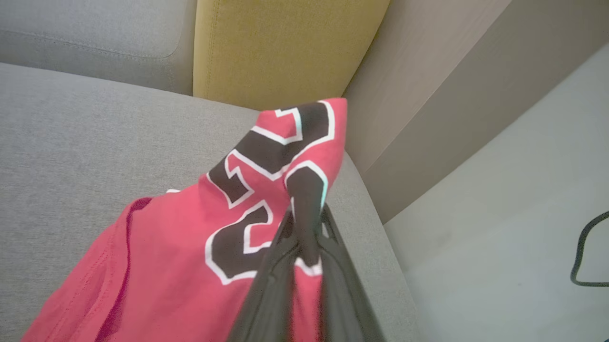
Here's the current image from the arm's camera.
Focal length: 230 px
(1) Not the pixel distance, the real one: how far is the wall at pixel 476,71 from the spot at pixel 511,13? Tell me briefly.
Solution: Looks like 3.0 in.
(2) Depth of the wall at pixel 476,71 from the viewer? Tell me briefly.
Solution: About 13.0 in from the camera.
(3) How far are the spot at pixel 499,168 and the spot at pixel 284,23 from each other? Tell me briefly.
Solution: Approximately 19.1 in.
(4) Depth check: is the spot at pixel 511,13 in front of the spot at pixel 356,145 from the camera's point of view?
Solution: yes
(5) What's the distance to the spot at pixel 284,23 from the camera position? Tell me briefly.
Solution: It's roughly 14.5 in from the lens.
